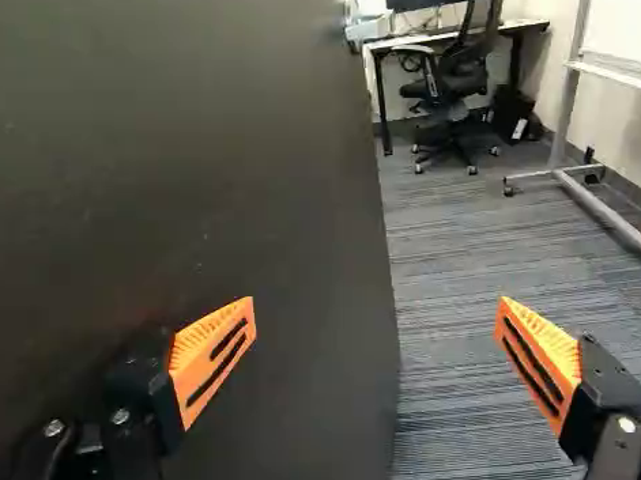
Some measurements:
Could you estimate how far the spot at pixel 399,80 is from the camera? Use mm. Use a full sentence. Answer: In camera coordinates, the spot at pixel 399,80 has a depth of 2801 millimetres.
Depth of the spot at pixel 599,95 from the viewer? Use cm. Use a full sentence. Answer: The spot at pixel 599,95 appears at a camera distance of 160.3 centimetres.
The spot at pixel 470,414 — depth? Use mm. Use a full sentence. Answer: The camera sees the spot at pixel 470,414 at a depth of 926 millimetres.
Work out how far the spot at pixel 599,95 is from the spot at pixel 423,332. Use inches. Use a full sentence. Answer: Measured in 3D, the distance from the spot at pixel 599,95 to the spot at pixel 423,332 is 66.8 inches.
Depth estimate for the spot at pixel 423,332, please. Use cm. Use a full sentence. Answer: The spot at pixel 423,332 lies at roughly 119.3 centimetres from the camera.
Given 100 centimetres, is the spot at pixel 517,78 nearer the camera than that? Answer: no
